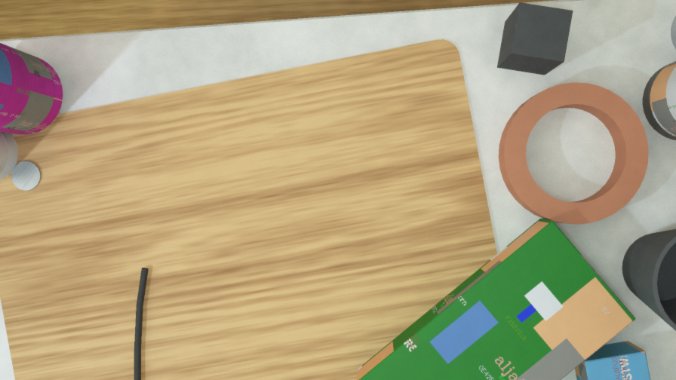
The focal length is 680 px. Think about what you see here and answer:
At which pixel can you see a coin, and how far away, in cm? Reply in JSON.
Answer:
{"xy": [26, 176], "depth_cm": 56.7}

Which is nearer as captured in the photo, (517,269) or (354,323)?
(517,269)

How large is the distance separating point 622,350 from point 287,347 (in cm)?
26.2

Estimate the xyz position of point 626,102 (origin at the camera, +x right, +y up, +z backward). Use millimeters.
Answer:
(221, 67, -520)

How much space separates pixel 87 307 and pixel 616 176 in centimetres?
44.0

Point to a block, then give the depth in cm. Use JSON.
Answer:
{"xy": [535, 38], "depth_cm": 49.1}

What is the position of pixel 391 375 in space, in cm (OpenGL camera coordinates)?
(4.0, -14.0, -51.4)

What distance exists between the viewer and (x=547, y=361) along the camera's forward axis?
507 mm

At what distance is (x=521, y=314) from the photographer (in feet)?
1.67

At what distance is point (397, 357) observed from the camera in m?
0.51

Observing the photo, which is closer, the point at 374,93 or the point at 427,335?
the point at 427,335

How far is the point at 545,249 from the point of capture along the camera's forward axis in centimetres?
50.7

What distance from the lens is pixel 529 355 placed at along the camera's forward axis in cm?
50.8

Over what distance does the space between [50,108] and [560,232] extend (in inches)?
16.16

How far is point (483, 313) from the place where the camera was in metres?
0.51

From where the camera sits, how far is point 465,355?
511 millimetres

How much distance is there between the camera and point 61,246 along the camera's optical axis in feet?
1.86

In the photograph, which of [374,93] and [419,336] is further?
[374,93]

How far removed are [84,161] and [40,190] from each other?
4.5 cm
